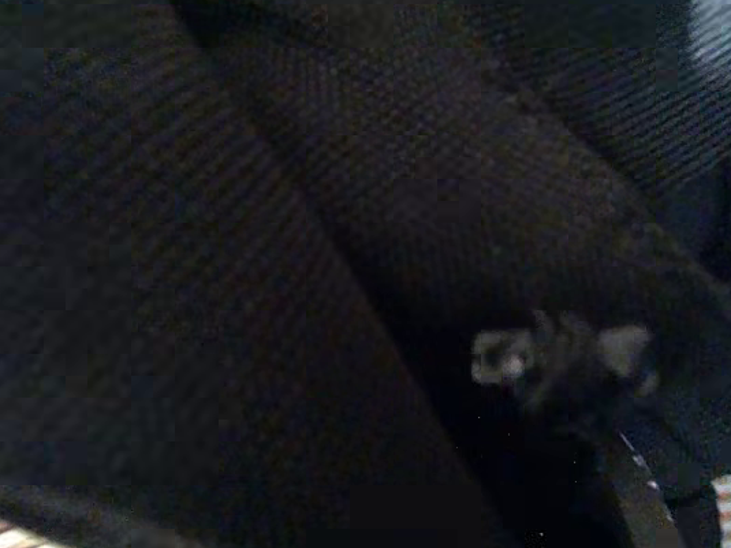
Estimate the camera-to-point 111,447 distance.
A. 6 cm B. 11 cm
A.
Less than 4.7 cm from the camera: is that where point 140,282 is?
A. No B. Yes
A.
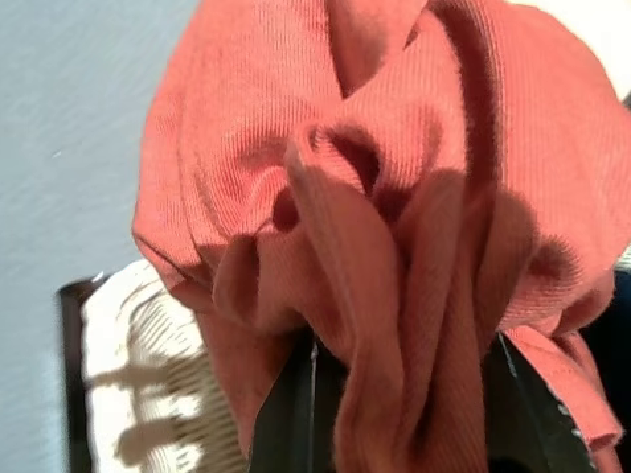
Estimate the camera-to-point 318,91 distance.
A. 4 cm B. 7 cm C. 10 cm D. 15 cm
C.
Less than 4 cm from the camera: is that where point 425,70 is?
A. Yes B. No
B.
